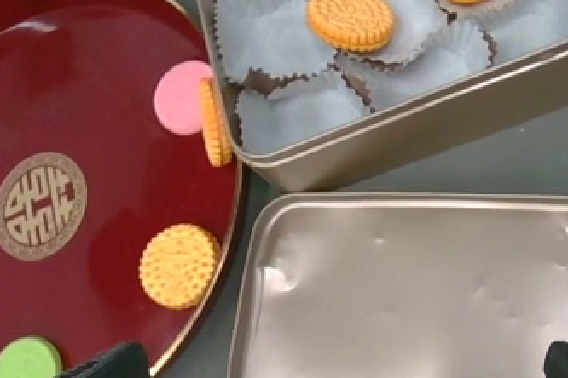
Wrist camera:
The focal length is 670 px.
Which way should the gripper move sideways to back away from the gold emblem, right or left, from the camera's view?

right

Which direction should a lid resting on the pink cookie be shifted in the image to cover the gold emblem instead, left or right?

left

The pink cookie would vanish from the frame earliest under a pan in which direction, left or right?

right

If the picture were flipped upside down, would the gold emblem be above the pink cookie?

yes

